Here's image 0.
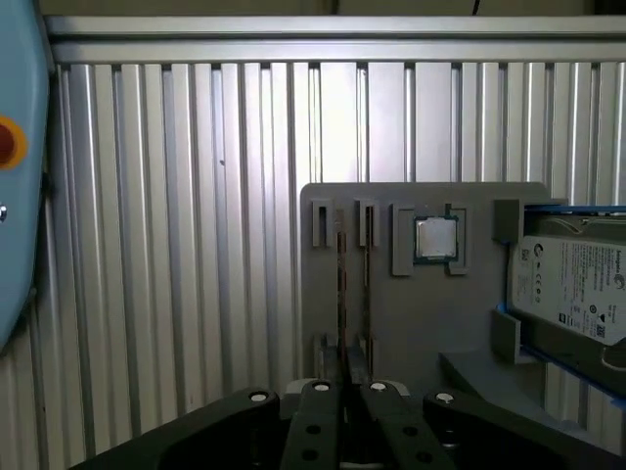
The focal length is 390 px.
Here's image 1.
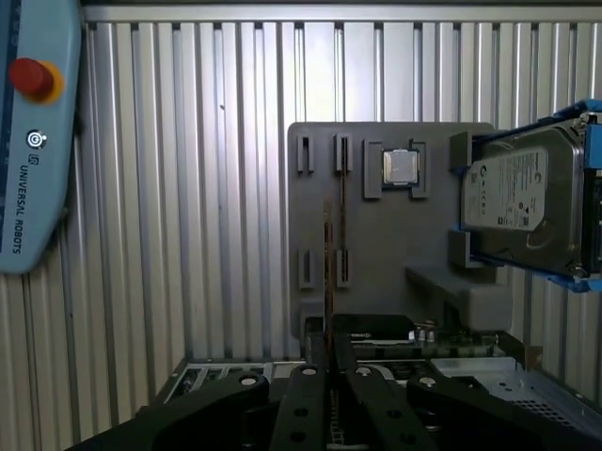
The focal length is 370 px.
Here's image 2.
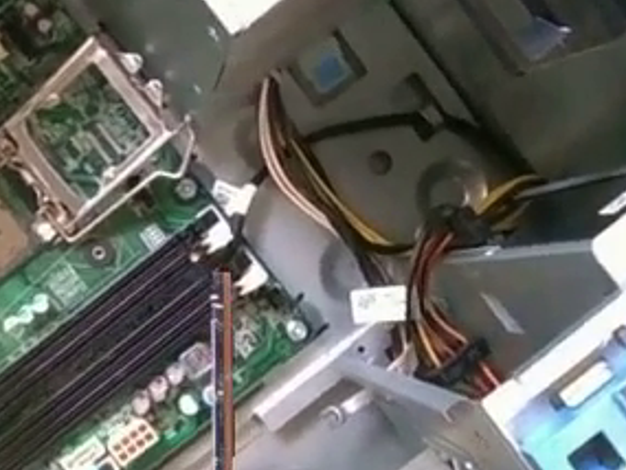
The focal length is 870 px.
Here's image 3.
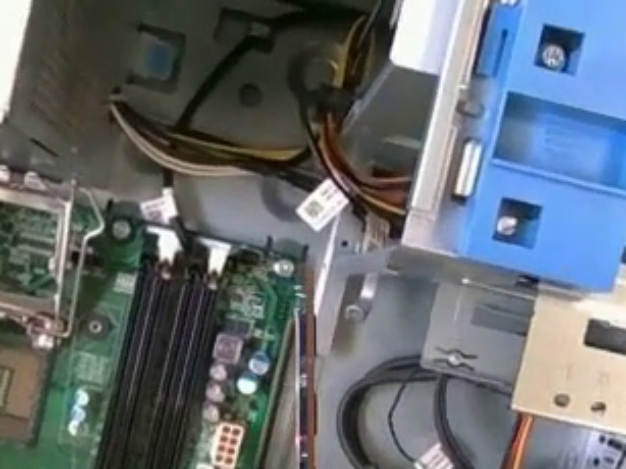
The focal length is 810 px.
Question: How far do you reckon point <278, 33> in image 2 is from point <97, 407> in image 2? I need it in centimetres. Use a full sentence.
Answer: Taking depth into account, point <278, 33> in image 2 and point <97, 407> in image 2 are 16.1 centimeters apart.

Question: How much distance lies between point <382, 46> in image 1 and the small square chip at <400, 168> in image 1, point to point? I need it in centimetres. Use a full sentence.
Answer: The real-world distance between point <382, 46> in image 1 and the small square chip at <400, 168> in image 1 is approximately 12.4 centimeters.

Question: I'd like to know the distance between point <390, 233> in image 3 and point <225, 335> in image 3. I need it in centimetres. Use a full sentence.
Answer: The actual distance between point <390, 233> in image 3 and point <225, 335> in image 3 is close to 8.1 centimeters.

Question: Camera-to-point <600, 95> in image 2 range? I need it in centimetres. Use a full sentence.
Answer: Measured from the camera, point <600, 95> in image 2 is 28.0 centimeters away.

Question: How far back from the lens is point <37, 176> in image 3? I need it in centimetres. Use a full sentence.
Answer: The scene depth at point <37, 176> in image 3 is 31.5 centimeters.

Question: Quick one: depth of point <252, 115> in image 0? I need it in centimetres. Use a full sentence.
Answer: The range from the camera to point <252, 115> in image 0 is 31.5 centimeters.

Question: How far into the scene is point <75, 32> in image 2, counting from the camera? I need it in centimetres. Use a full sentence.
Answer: Seen from the camera, point <75, 32> in image 2 lies at a depth of 34.5 centimeters.

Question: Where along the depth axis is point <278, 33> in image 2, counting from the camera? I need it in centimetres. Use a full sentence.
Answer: Point <278, 33> in image 2 is at a depth of 26.3 centimeters.

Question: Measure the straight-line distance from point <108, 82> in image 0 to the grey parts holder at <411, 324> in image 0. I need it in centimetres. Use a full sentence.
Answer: The estimated distance from the grey parts holder at <411, 324> in image 0 to point <108, 82> in image 0 is 31.6 centimeters.

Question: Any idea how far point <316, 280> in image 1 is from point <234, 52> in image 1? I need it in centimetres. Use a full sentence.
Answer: The estimated distance from point <234, 52> in image 1 to point <316, 280> in image 1 is 23.7 centimeters.

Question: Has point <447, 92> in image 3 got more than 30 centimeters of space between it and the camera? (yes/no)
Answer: no

